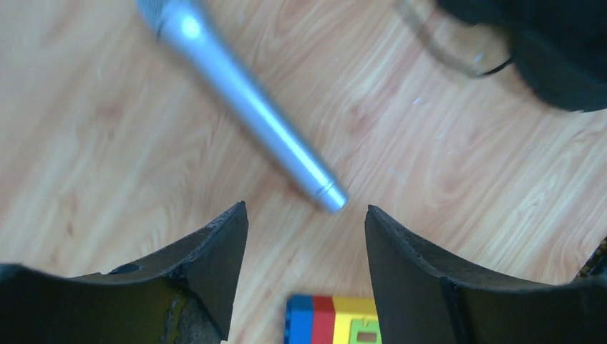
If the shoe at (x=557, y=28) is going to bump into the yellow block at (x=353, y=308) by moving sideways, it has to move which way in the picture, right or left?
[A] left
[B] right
A

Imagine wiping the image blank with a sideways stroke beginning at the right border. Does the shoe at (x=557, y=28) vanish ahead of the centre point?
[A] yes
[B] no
A

